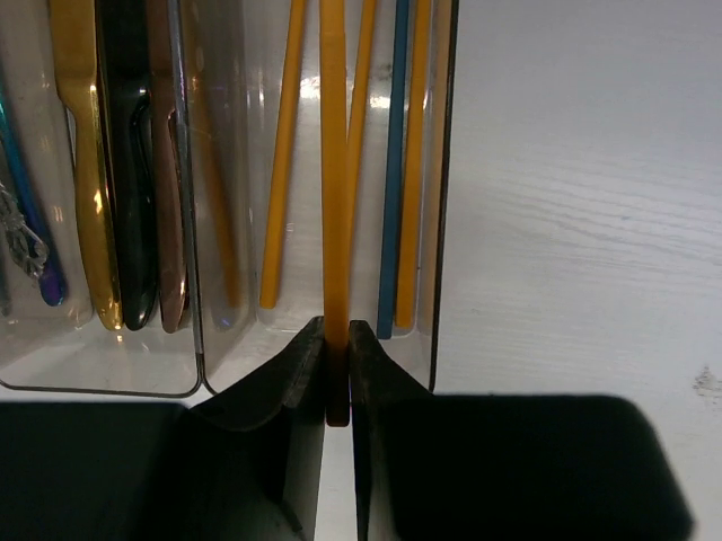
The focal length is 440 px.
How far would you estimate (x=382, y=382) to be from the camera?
0.089m

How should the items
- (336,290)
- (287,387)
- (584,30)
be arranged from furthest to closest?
(584,30) → (336,290) → (287,387)

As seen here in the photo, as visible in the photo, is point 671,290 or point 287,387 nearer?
point 287,387

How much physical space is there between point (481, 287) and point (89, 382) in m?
0.201

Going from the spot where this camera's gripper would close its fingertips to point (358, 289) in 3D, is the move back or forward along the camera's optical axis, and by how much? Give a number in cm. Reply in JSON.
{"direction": "forward", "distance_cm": 4.8}

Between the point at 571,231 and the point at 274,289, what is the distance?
0.428ft

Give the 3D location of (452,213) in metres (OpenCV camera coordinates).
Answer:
(0.041, -0.027, 0.188)

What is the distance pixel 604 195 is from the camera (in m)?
0.181

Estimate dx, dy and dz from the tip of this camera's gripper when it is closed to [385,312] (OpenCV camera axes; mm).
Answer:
(18, -1, 47)

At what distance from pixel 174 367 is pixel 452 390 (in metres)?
0.136

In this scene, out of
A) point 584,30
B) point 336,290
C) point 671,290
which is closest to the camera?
point 336,290

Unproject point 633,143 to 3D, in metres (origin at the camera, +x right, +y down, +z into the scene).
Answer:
(0.112, -0.054, 0.176)

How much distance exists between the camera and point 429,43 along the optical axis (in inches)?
6.76

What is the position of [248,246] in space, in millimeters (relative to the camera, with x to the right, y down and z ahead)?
(-48, -14, 197)

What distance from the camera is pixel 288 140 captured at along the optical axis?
182mm

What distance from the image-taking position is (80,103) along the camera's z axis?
7.16 inches

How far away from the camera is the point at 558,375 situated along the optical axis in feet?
0.664

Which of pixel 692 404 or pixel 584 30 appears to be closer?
pixel 584 30

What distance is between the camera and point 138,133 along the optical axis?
0.605 ft

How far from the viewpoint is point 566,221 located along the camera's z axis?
0.608 feet

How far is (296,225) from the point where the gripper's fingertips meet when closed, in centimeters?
6.2

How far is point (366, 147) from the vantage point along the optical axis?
182mm

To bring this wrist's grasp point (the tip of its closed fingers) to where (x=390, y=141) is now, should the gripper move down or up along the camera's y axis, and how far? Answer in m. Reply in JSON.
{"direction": "up", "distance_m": 0.073}

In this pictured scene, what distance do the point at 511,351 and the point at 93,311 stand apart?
0.199m

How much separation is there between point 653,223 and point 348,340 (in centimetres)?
14.7

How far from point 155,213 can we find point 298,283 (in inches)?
2.76

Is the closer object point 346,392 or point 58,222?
point 346,392
